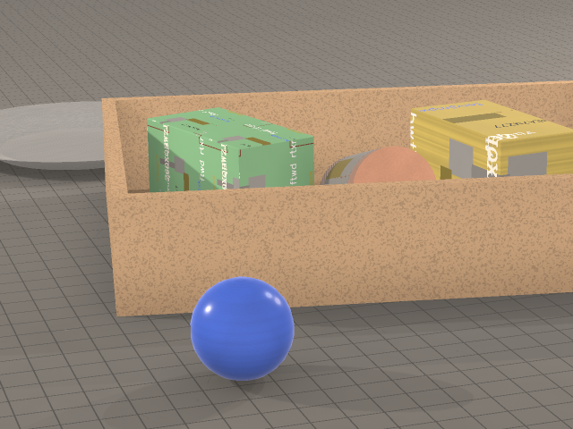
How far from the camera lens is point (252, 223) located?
99.0 cm

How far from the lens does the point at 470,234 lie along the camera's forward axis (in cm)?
101.0

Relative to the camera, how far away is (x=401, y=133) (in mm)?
1289

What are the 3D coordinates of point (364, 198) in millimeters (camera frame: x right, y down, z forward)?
(48, -10, 995)

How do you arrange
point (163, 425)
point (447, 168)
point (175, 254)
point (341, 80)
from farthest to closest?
point (341, 80), point (447, 168), point (175, 254), point (163, 425)

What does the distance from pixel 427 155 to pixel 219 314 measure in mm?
369

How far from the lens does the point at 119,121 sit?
1.257 m

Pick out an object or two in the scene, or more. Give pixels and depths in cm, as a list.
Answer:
- ball (242,329): 85.9 cm

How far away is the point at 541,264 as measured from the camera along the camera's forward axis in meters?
1.022

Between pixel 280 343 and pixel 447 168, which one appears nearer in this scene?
pixel 280 343

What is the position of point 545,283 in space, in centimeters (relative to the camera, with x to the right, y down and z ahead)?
(16.4, 4.4, 102.6)

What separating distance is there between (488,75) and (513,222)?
28.73 inches

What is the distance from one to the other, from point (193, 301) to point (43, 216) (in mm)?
253

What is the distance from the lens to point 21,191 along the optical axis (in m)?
1.284

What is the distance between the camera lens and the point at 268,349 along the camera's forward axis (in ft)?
2.837

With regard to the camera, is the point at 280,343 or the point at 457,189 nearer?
the point at 280,343

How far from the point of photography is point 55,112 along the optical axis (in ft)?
4.934

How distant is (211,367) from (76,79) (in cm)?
89.8
